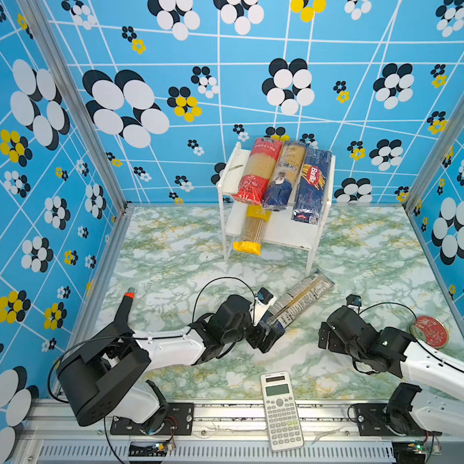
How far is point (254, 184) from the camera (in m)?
0.748
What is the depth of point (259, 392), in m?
0.796
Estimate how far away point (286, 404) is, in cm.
76.1
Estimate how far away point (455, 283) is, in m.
1.013
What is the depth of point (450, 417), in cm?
56.2
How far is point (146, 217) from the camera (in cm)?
118.9
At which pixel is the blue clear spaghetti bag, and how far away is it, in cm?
(286, 169), 80.8 cm
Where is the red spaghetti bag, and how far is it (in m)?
(252, 188), 0.741 m
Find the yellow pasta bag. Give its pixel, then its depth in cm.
(258, 218), 92.5 cm
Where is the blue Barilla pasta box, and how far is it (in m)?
(314, 170), 0.789 m
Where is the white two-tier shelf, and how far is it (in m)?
(278, 231), 0.924 m
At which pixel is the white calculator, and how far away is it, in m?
(281, 410), 0.751 m
